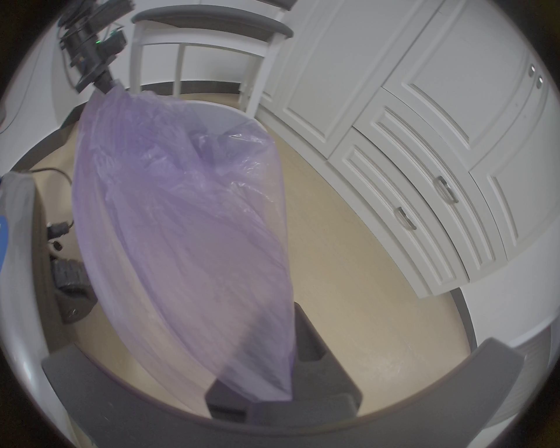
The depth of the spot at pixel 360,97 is 15.9 in.
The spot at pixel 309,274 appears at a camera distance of 15.3 in.
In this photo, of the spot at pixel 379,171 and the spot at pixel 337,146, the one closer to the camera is the spot at pixel 379,171.
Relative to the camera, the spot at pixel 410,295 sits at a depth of 20.1 in.
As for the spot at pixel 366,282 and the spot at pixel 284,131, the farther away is the spot at pixel 284,131.
